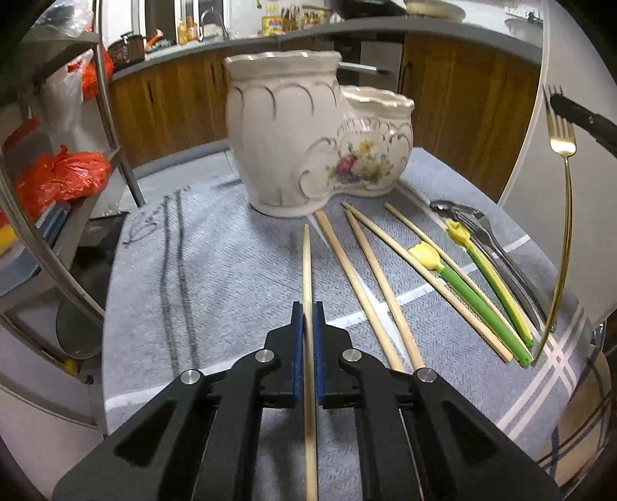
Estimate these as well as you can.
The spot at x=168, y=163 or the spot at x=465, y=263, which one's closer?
spot at x=465, y=263
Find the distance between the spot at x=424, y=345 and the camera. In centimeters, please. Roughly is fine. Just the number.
12
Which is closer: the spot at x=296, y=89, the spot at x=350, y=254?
spot at x=296, y=89
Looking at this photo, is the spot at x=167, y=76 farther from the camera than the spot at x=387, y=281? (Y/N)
Y
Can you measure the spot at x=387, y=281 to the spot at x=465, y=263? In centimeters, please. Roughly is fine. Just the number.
8
